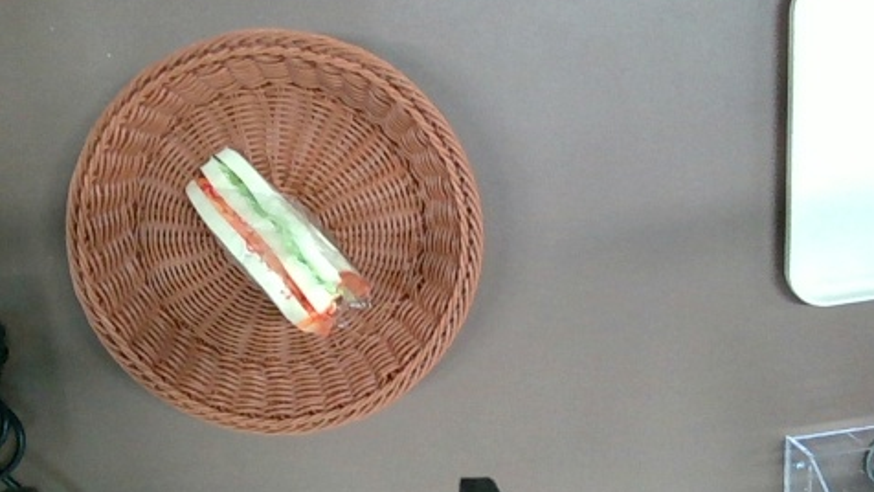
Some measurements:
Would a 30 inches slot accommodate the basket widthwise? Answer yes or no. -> Yes.
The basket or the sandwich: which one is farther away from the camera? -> The basket.
